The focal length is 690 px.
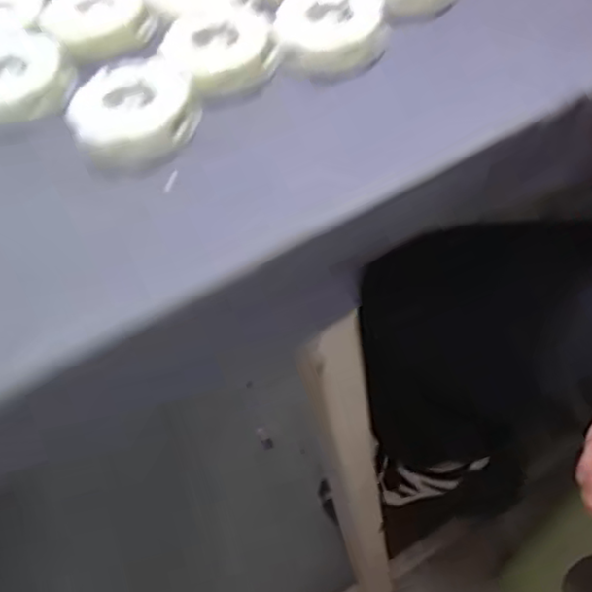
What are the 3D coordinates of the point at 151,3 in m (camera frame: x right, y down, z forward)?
(-0.086, -0.175, 0.428)

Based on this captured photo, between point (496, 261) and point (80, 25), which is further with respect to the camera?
point (496, 261)

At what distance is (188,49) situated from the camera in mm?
394

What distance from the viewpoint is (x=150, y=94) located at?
36.8 centimetres

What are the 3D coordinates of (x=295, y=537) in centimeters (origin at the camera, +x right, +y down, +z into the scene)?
(-0.1, 33.5, 94.7)

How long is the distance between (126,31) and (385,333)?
0.330 meters

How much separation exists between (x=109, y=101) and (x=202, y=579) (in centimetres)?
73.8

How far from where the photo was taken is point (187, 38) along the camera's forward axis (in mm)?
399

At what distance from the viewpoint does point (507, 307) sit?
1.978 ft

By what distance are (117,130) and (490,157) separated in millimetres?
187

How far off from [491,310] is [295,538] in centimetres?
50.1

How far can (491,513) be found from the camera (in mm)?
865

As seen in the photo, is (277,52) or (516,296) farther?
(516,296)

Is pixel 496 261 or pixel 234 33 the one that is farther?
pixel 496 261

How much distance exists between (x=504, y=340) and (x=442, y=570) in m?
0.383

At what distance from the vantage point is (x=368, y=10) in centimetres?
39.2

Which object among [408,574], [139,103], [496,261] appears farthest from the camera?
[408,574]

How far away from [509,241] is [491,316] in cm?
7.5

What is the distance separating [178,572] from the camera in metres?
0.928

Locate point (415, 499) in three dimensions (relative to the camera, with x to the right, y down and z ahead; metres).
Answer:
(0.154, 0.261, 0.872)

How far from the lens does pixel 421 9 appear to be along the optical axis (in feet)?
1.363

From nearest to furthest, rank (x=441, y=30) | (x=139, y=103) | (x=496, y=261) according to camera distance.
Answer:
(x=139, y=103) → (x=441, y=30) → (x=496, y=261)

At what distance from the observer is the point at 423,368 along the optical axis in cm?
63.3
